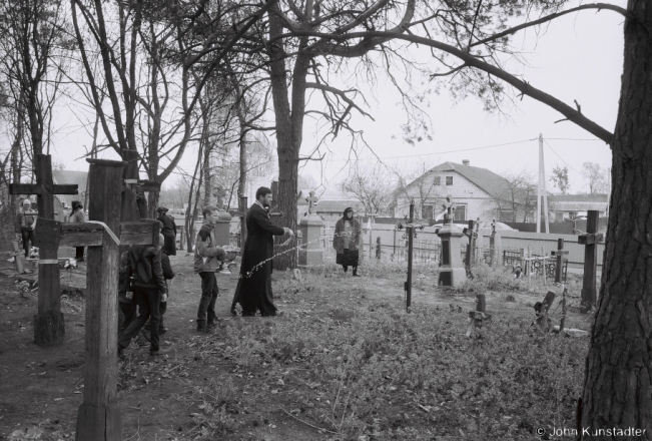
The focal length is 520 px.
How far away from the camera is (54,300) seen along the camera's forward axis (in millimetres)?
6355

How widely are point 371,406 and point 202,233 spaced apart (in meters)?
3.54

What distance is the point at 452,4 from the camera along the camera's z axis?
6.06m

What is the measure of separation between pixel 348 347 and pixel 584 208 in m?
58.2

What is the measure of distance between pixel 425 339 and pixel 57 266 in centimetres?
459

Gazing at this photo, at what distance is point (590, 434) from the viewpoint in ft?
10.1

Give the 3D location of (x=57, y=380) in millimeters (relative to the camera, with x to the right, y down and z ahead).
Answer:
(-2687, 1599, 5160)

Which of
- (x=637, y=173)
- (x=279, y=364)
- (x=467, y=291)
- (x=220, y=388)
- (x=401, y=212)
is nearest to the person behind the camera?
(x=637, y=173)

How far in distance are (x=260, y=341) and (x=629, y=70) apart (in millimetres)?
4755

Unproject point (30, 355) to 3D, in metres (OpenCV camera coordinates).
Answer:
(-3.40, 1.55, 5.93)

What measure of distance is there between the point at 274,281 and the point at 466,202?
37.5m

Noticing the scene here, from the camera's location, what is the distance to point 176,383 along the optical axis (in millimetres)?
5031

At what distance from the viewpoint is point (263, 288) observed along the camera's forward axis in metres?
7.75

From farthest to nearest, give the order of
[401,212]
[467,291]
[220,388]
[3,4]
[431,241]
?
[401,212] → [431,241] → [467,291] → [3,4] → [220,388]

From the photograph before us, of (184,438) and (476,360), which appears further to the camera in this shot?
(476,360)

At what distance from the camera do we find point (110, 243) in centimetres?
364

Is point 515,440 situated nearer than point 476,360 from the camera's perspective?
Yes

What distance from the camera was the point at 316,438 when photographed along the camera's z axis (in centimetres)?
396

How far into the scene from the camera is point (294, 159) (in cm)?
1306

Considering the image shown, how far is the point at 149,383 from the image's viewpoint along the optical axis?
16.5 feet

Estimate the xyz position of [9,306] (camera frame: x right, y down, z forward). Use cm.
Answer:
(-507, 137, 825)

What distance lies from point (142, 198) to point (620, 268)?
19.1 ft

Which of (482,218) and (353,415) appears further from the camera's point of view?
(482,218)
